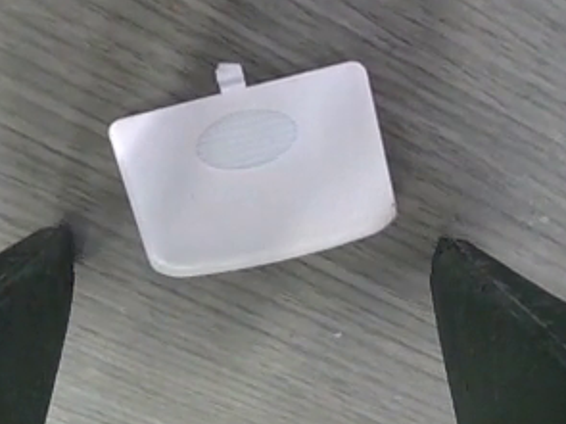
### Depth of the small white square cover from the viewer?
14.4 cm

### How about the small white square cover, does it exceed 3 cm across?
yes

